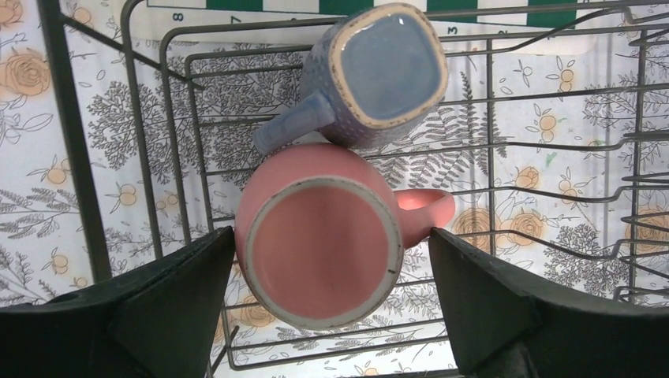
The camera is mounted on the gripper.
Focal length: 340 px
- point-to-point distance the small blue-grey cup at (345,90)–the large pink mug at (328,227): 2.1 in
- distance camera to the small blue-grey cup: 5.1 in
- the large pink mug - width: 2.7 in
